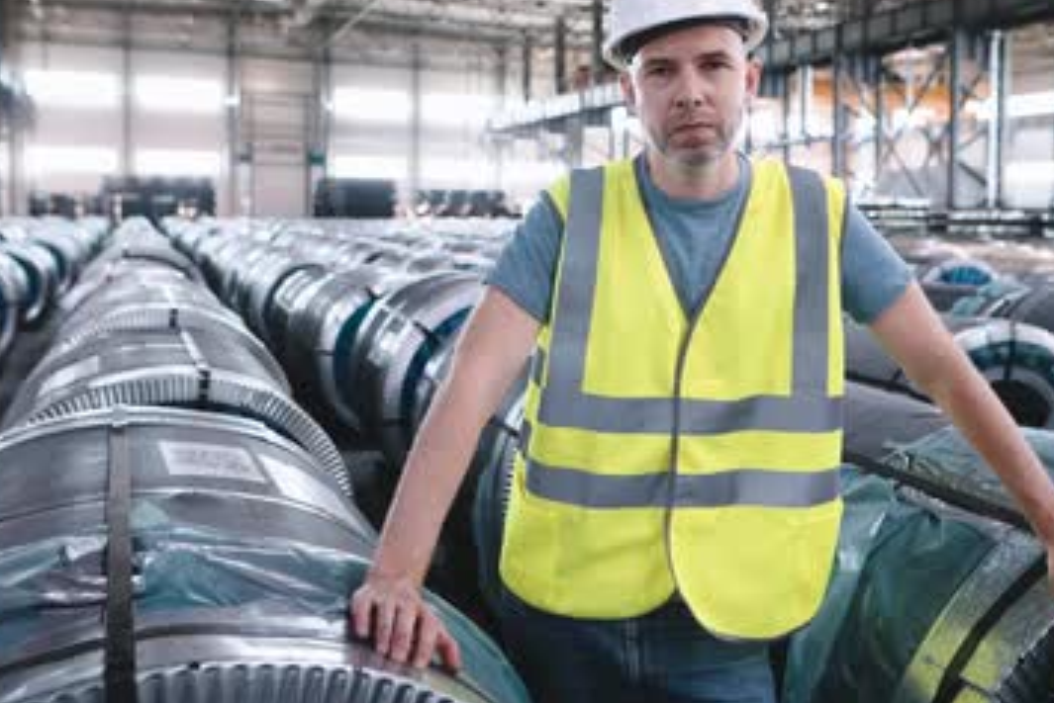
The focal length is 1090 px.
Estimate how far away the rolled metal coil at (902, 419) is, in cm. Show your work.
Edges: (843, 420), (949, 421)
Actual span ≈ 24.2 cm
Span in the image = sqrt((949 - 843)^2 + (421 - 420)^2) = 106 px
Depth = focal length * actual span / span in the image = 1090 * 24.2 / 106 = 248.8 cm
